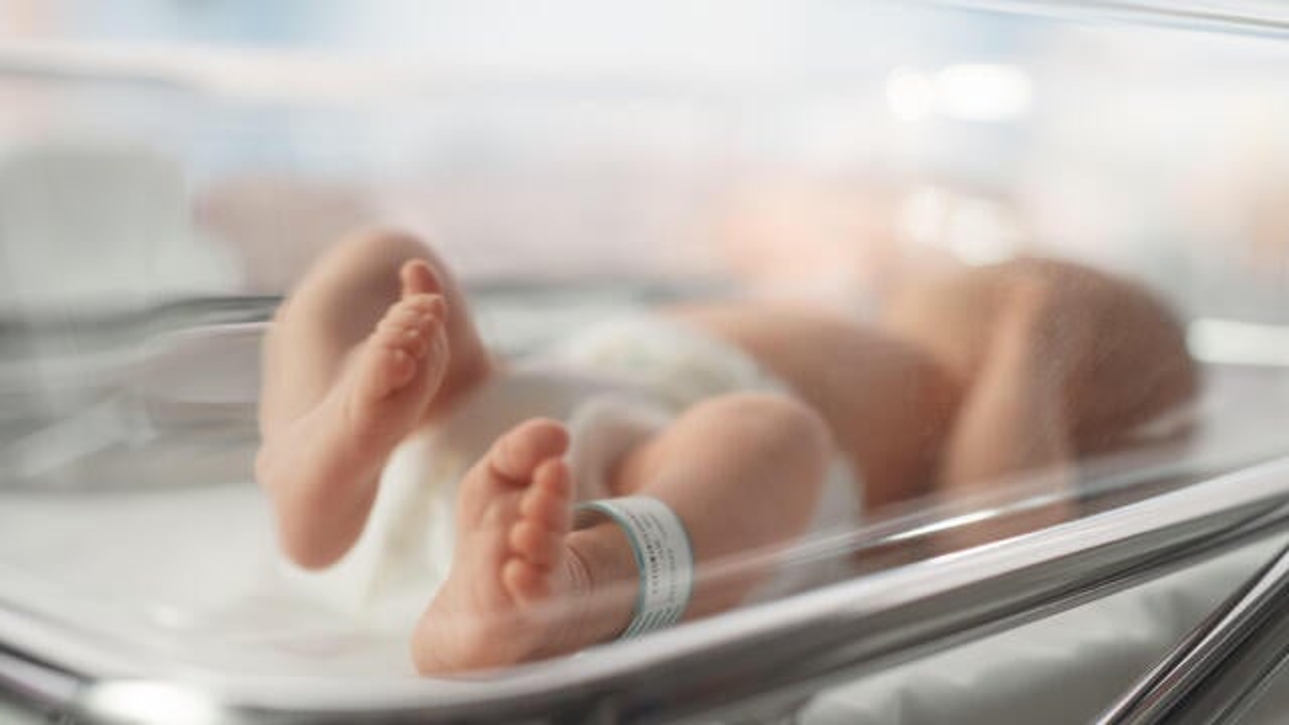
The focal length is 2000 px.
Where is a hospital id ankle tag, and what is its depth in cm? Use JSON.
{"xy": [653, 558], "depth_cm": 55.0}
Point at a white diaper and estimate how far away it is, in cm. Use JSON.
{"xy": [597, 421], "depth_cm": 62.8}
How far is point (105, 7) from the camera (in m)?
0.86
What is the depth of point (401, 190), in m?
0.80
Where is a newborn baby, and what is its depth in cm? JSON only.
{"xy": [667, 427], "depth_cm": 63.9}
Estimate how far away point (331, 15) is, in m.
0.85
